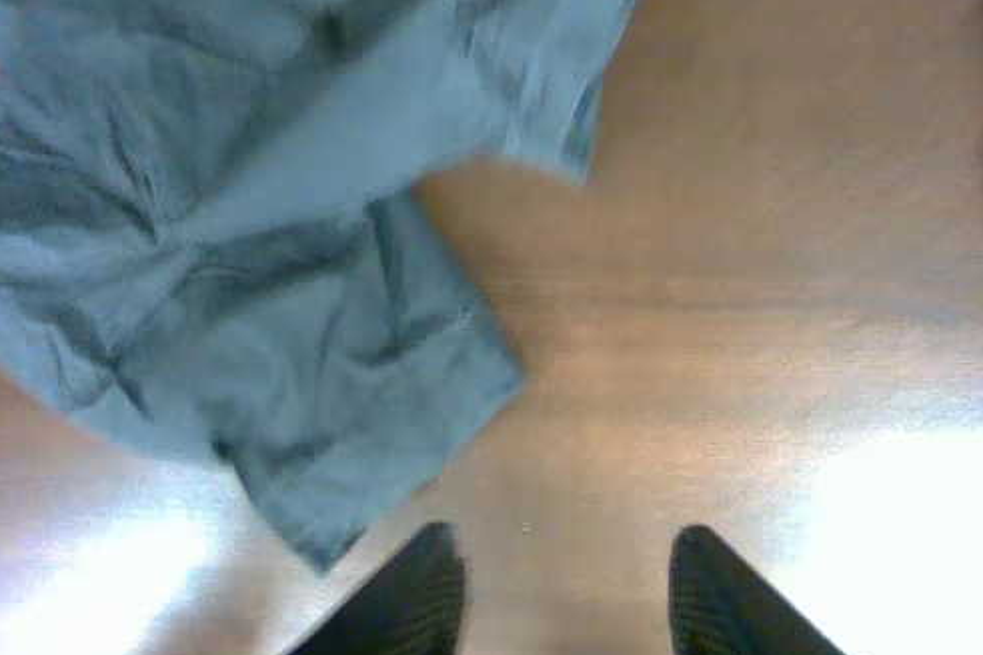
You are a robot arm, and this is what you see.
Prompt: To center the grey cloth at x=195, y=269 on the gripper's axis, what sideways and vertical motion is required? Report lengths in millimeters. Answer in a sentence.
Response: You'd move 236 mm to the left and 69 mm down.

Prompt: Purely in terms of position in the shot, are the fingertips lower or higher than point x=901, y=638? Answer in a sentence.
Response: The fingertips are higher in the shot.

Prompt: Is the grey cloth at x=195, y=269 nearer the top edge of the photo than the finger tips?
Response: Yes.

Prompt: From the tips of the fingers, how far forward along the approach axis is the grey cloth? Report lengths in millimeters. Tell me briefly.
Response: Approximately 312 mm.

